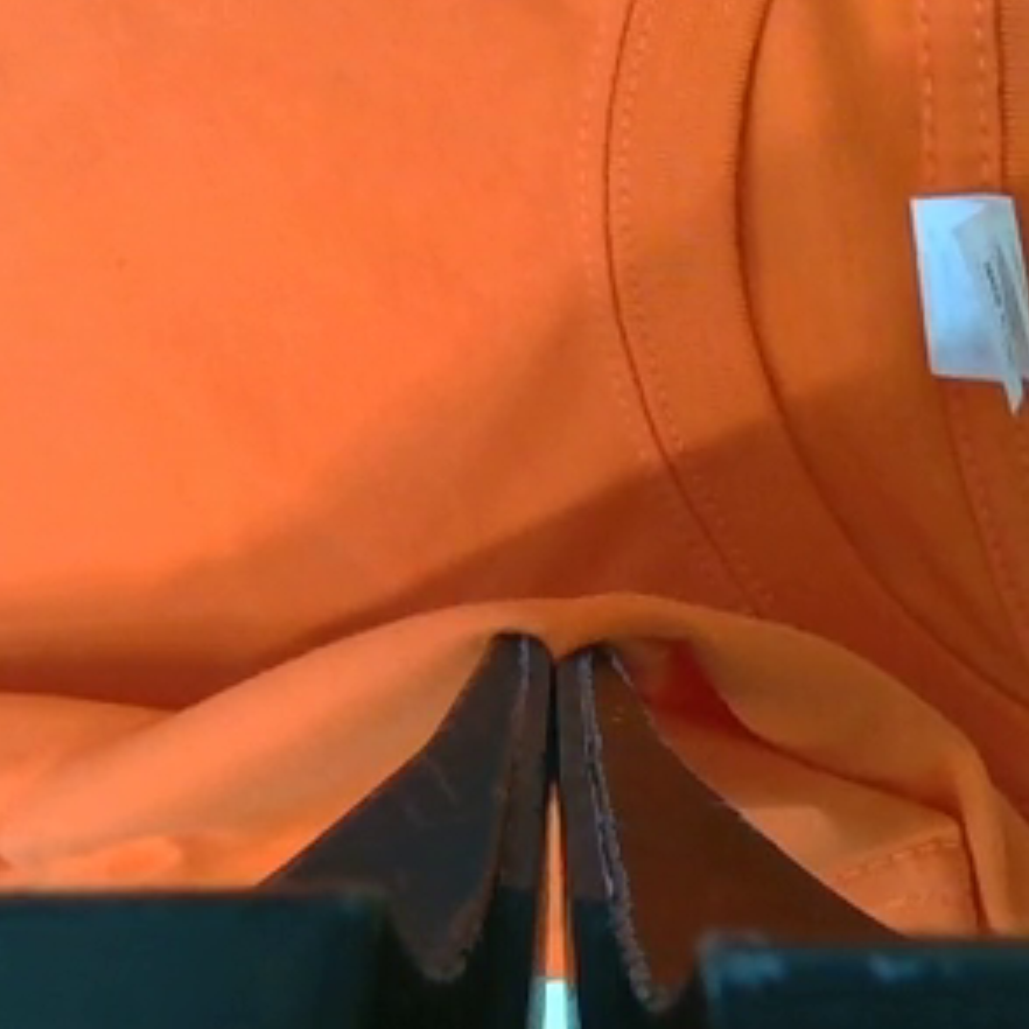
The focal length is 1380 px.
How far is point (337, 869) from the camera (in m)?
0.08
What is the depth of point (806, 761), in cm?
19.2
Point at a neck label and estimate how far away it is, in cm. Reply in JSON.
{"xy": [978, 292], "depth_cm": 19.2}
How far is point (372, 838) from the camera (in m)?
0.09
